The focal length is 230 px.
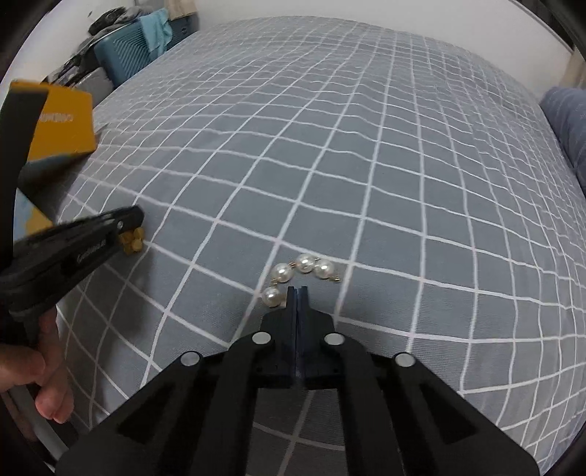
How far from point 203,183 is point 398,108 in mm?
278

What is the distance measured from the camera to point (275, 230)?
15.5cm

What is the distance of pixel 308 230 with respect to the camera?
6.11 inches

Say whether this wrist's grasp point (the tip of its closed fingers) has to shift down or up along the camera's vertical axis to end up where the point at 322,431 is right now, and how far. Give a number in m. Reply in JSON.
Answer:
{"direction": "down", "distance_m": 0.065}

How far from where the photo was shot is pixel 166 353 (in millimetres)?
110

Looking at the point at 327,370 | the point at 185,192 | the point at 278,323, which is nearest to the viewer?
the point at 327,370

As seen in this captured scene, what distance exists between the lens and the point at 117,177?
0.198 meters

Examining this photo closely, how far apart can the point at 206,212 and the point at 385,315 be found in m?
0.147

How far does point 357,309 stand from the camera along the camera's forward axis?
0.126 metres

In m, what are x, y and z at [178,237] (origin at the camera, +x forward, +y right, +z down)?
(0.153, -0.091, -0.001)

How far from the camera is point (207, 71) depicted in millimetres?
382

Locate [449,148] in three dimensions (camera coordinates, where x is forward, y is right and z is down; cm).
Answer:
(22.0, 18.8, -11.3)

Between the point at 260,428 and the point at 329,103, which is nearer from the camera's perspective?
the point at 260,428

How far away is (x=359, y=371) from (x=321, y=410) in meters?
0.061

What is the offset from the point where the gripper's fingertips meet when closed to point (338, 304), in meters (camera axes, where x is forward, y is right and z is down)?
(-0.002, 0.022, 0.002)

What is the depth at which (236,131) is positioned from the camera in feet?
0.738

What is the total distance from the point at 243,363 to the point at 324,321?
0.039 m

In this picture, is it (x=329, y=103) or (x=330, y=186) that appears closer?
(x=330, y=186)

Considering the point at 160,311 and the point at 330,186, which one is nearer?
the point at 160,311

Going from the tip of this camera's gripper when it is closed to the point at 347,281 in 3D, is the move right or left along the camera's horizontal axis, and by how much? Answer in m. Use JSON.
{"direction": "right", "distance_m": 0.028}

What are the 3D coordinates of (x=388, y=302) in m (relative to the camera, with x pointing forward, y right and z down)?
(0.127, 0.055, 0.039)

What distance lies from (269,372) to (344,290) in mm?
79

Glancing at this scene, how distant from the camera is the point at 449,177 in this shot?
19.1 cm

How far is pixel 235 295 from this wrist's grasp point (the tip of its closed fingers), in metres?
0.040

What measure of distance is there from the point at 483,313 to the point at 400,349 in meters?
0.076

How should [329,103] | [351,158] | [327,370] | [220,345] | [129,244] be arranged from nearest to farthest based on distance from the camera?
[327,370], [220,345], [129,244], [351,158], [329,103]

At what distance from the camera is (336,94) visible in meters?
0.274
